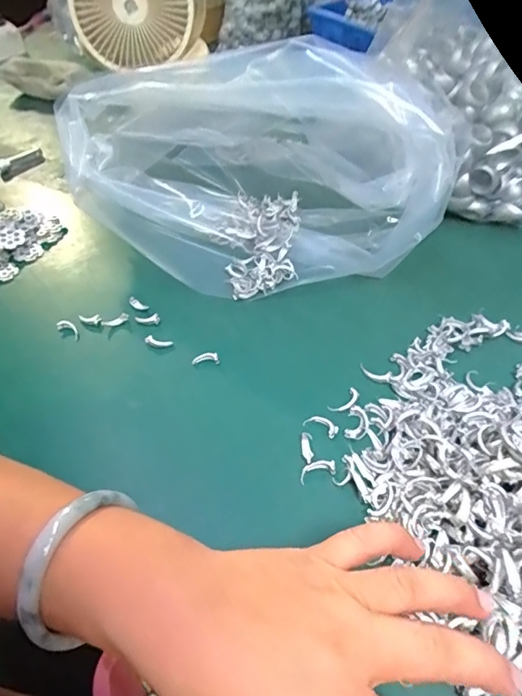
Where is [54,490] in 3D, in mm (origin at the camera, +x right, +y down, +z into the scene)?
(-100, 69, 241)

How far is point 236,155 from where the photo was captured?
1.786 feet

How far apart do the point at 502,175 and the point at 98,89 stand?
1.124ft

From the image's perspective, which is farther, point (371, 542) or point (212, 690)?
point (371, 542)

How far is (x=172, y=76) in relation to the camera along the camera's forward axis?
377mm

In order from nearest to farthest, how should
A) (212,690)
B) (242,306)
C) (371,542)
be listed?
(212,690), (371,542), (242,306)

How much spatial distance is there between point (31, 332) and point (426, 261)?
0.33 m

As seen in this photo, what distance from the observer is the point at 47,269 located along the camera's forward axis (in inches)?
17.33

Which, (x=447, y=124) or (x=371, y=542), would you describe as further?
(x=447, y=124)

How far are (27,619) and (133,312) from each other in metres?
0.24

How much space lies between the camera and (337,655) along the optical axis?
0.616 ft

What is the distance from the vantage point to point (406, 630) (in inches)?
7.74

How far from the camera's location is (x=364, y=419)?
32.4 centimetres

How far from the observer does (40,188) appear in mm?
529

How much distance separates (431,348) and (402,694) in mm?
213

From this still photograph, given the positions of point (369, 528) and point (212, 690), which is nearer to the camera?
point (212, 690)

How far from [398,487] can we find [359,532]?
61mm

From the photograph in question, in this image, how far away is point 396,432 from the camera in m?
0.31

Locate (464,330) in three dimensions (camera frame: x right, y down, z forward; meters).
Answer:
(0.150, -0.013, 0.369)

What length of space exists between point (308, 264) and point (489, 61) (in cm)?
25.0

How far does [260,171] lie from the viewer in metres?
0.53

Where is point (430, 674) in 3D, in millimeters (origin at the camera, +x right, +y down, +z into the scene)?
(65, 125, 191)

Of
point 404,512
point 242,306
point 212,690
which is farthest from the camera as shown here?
point 242,306
